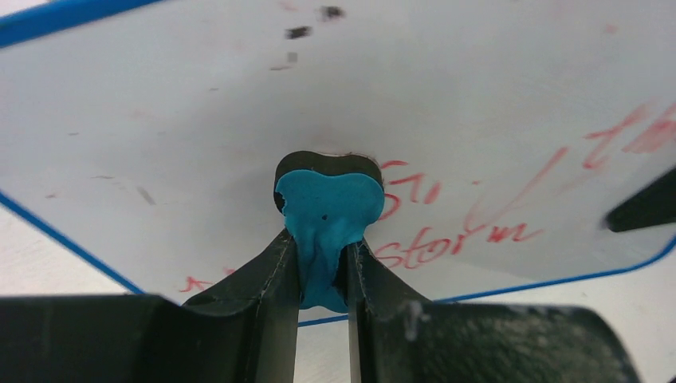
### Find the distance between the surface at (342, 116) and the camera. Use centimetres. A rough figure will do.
12

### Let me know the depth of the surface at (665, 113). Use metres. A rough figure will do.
0.12

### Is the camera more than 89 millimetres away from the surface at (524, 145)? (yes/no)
Yes.

